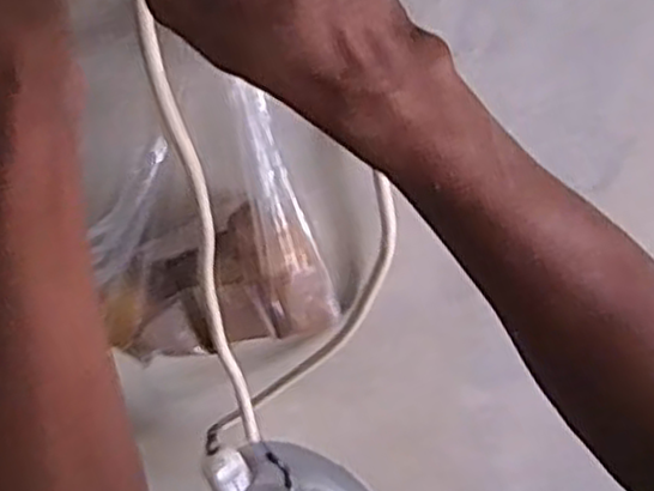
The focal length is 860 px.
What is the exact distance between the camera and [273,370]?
69.5 cm

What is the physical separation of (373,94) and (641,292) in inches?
4.95

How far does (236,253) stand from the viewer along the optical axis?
1.706 feet

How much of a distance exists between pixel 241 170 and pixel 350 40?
0.194 meters

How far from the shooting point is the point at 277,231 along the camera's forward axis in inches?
19.68

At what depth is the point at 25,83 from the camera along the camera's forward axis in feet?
1.151

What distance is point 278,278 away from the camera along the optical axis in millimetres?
521

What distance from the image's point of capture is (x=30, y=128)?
1.151ft

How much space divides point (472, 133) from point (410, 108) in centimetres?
2.8

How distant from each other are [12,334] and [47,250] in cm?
3.6

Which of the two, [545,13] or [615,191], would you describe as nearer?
[545,13]

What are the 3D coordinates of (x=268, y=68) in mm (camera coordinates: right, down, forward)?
(-20, -60, 299)

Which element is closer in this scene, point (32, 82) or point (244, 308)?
point (32, 82)

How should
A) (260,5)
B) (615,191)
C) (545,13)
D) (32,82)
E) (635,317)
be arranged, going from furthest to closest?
(615,191)
(545,13)
(32,82)
(635,317)
(260,5)

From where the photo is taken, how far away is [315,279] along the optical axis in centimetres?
53.8

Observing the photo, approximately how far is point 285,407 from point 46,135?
1.550ft

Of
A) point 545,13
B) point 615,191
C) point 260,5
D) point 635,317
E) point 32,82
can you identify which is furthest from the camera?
point 615,191

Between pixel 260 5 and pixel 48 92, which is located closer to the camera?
pixel 260 5

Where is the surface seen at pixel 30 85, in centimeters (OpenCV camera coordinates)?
(-11.8, -6.4, 35.2)

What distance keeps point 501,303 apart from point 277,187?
7.13 inches

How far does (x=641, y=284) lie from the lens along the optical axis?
12.67 inches

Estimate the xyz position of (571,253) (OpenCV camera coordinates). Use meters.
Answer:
(0.090, 0.003, 0.315)

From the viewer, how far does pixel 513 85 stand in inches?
17.90
